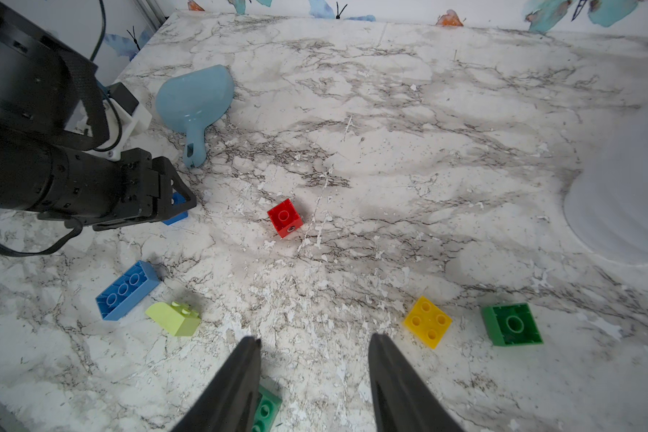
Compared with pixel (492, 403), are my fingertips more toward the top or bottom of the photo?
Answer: top
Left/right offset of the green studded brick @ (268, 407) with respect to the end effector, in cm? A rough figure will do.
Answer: 4 left
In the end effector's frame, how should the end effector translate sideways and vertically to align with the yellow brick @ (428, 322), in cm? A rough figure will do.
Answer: 11 right / 10 down
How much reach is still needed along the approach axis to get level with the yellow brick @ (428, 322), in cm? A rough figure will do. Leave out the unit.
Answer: 10
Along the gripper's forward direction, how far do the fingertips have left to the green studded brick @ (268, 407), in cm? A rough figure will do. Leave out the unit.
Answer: 6
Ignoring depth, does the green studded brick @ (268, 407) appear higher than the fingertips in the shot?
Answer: no
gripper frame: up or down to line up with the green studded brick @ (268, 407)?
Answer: down
